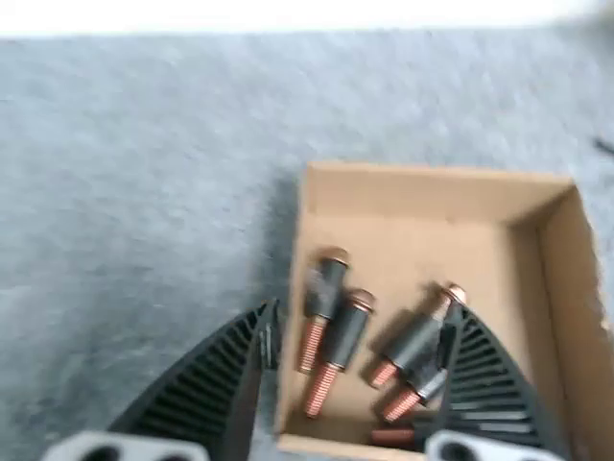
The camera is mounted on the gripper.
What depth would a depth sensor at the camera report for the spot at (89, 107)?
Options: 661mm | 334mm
334mm
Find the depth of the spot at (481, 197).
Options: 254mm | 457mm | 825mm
254mm
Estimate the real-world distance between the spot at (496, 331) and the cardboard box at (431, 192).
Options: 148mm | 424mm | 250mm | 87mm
87mm
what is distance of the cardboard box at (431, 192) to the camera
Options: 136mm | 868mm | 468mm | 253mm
253mm
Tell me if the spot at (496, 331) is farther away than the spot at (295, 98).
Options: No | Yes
No
